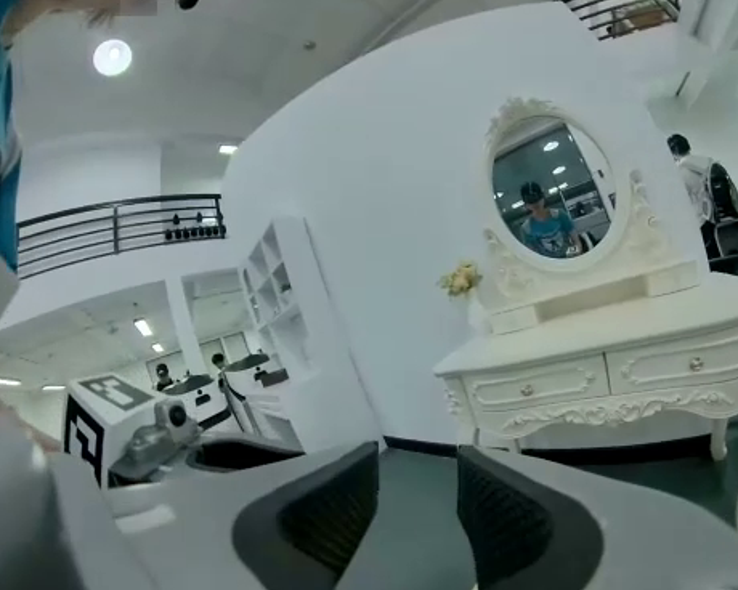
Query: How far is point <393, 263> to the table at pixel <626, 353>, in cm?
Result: approximately 108.5 centimeters
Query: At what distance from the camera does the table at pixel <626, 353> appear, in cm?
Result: approximately 33.4 centimeters
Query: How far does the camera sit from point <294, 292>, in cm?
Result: approximately 164.6 centimeters
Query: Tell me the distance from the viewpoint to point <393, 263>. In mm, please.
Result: approximately 1298 millimeters
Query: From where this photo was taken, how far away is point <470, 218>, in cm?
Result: approximately 95.9 centimeters
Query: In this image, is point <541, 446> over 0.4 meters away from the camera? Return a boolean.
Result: true
